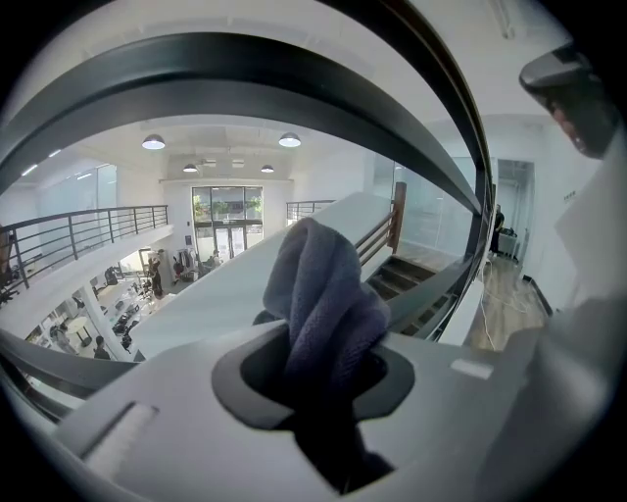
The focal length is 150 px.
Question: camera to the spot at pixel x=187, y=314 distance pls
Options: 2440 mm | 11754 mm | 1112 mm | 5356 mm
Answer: 1112 mm

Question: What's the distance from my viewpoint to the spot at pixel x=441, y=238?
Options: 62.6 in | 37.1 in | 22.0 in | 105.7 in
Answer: 105.7 in

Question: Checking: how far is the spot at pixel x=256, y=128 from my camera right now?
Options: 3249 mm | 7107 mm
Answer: 3249 mm

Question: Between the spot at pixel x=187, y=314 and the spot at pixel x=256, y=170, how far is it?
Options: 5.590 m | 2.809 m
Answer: 5.590 m

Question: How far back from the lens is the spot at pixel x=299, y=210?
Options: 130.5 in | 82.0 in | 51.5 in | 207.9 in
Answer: 207.9 in

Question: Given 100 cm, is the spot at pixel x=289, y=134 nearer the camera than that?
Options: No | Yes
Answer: No

